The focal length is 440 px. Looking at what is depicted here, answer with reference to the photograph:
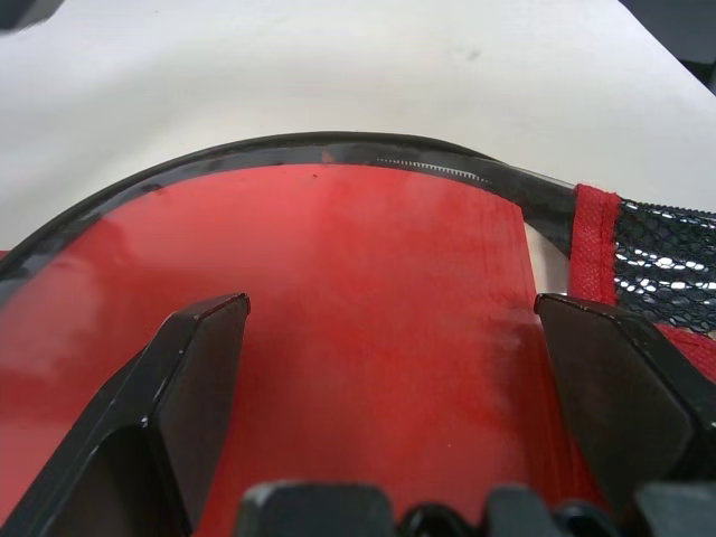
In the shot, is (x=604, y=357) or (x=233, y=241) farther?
(x=233, y=241)

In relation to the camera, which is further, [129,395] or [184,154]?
[184,154]

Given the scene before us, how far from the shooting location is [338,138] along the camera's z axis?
166mm

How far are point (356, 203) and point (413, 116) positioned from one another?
0.069 m

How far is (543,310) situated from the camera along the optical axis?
0.324 ft

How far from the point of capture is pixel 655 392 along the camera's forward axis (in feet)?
0.210

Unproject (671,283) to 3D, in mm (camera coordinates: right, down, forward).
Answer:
(79, 3, 110)

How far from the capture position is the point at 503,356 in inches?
4.02

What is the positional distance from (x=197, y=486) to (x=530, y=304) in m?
0.084

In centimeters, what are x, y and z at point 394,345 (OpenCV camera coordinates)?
(0.9, 1.8, 10.8)

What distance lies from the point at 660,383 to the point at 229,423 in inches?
2.84

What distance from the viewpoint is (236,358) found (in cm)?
8.6

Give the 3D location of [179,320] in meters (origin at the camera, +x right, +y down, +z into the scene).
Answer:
(-0.029, 0.008, 0.073)

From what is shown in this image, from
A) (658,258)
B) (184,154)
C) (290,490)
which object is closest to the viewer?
(290,490)

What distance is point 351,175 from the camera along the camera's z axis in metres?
0.147

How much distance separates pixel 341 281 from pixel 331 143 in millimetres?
67

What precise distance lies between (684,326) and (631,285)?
14 mm

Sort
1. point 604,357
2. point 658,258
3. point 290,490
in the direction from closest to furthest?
point 290,490 < point 604,357 < point 658,258

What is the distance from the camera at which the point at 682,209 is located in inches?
4.64

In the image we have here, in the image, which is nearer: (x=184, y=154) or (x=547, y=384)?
(x=547, y=384)

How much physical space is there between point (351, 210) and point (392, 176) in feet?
0.070

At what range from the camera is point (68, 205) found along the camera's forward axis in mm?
158

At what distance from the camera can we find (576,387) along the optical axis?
8.2 centimetres
